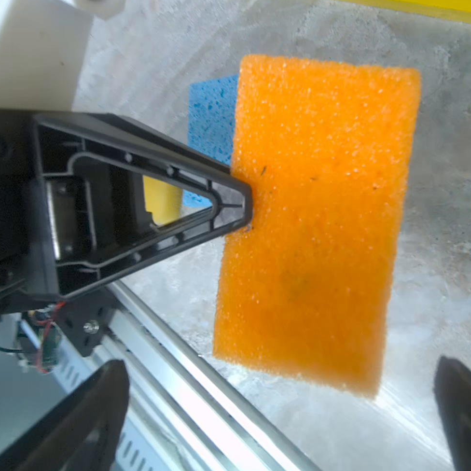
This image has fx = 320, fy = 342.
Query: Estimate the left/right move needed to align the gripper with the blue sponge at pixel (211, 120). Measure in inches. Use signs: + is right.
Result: -2.6
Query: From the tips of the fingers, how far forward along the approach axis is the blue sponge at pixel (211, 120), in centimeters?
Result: 25.8
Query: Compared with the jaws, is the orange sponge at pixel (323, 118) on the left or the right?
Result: right
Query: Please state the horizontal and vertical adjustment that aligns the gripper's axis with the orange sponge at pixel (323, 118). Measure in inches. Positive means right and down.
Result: [0.7, -2.2]
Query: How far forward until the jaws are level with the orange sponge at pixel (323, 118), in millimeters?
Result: 57
